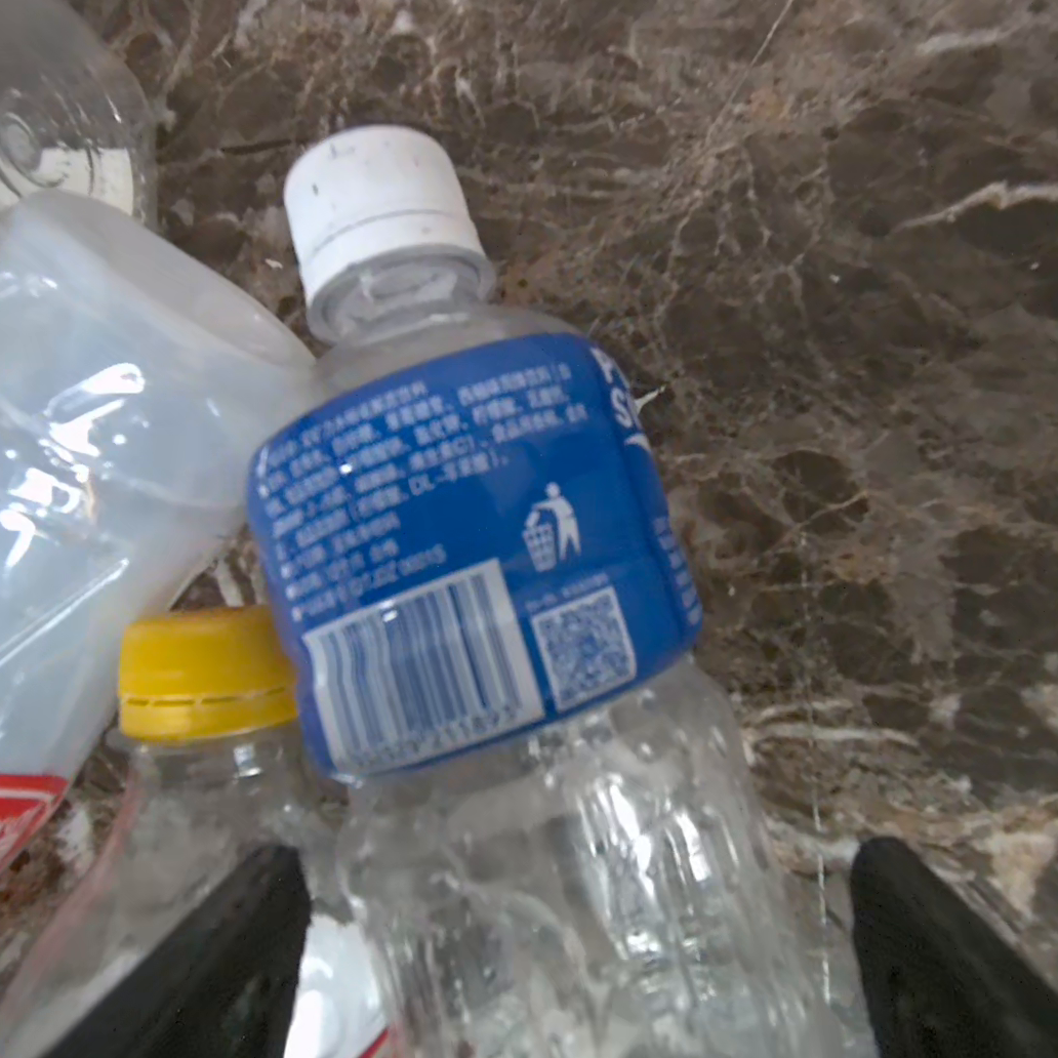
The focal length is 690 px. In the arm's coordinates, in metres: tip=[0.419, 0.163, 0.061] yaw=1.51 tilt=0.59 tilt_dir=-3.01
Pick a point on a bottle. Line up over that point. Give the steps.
Bottle: at (562, 883)
Where the gripper would land: (578, 880)
Error right in the image ≈ -0.001 m
Error up in the image ≈ 0.002 m
Image right, in the arm's axes = (cos(yaw), sin(yaw)) = (cos(1.51), sin(1.51)) = (0.061, 0.998)
Image up, in the arm's axes = (-sin(yaw), cos(yaw)) = (-0.998, 0.061)
Move = error right × image right + error up × image up = -0.001 × (0.061, 0.998) + 0.002 × (-0.998, 0.061) = (-0.002, -0.001) m
New position = tip + move = (0.419, 0.163) + (-0.002, -0.001) = (0.417, 0.162) m
Length of the move = √((-0.002)² + (-0.001)²) = 0.002 m
Lined up already (within 0.02 m)? 0.002 < 0.02, so yes
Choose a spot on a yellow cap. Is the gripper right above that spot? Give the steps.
Yellow cap: at (206, 668)
Where the gripper would land: (578, 880)
Error right in the image ≈ -0.062 m
Error up in the image ≈ 0.024 m
Image right, in the arm's axes = (cos(yaw), sin(yaw)) = (cos(1.51), sin(1.51)) = (0.061, 0.998)
Image up, in the arm's axes = (-sin(yaw), cos(yaw)) = (-0.998, 0.061)
Move = error right × image right + error up × image up = -0.062 × (0.061, 0.998) + 0.024 × (-0.998, 0.061) = (-0.028, -0.060) m
New position = tip + move = (0.419, 0.163) + (-0.028, -0.060) = (0.391, 0.103) m
Length of the move = √((-0.028)² + (-0.060)²) = 0.066 m
Lined up (within 0.02 m)? 0.066 ≥ 0.02, so no
